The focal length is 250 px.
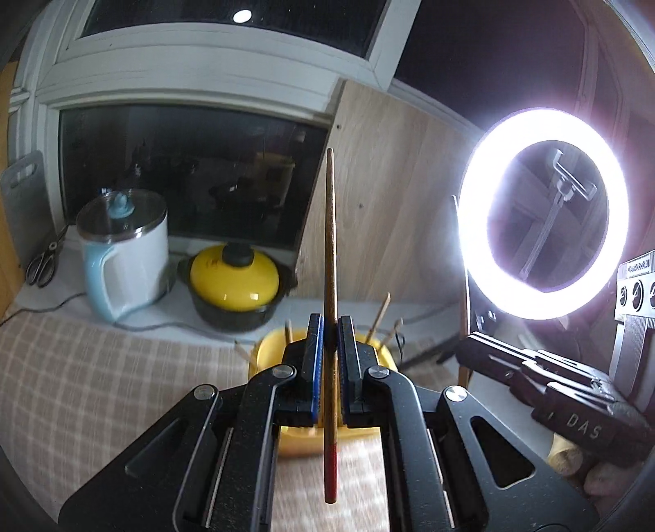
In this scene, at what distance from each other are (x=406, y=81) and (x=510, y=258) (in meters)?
0.385

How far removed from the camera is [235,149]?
1.376 ft

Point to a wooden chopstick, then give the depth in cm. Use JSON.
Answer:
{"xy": [330, 254], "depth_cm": 14.1}

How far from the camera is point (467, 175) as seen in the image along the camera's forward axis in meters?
0.227

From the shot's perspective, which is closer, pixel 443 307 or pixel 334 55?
pixel 334 55

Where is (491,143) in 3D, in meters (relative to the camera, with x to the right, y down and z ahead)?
(0.165, -0.117, 0.198)

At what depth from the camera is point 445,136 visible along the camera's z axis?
40.6 cm

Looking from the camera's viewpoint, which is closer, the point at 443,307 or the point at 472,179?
the point at 472,179

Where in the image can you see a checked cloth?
[102, 389]

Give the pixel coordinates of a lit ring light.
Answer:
(543, 213)

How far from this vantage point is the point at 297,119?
39.4 cm

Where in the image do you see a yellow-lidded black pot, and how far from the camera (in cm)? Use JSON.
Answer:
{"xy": [236, 282], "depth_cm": 33.9}

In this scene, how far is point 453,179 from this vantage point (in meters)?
0.459

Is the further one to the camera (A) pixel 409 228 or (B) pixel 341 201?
(A) pixel 409 228

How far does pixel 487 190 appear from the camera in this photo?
22.1 centimetres

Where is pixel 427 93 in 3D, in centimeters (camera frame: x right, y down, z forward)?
(20.5, -34.6, 41.4)

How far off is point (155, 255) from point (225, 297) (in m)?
0.137

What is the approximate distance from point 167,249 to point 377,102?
1.395 ft

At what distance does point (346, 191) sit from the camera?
415mm

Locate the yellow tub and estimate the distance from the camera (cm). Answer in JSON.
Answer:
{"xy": [266, 352], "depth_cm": 21.7}

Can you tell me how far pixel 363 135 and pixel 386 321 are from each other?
0.369 meters

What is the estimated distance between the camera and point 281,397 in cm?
7.3
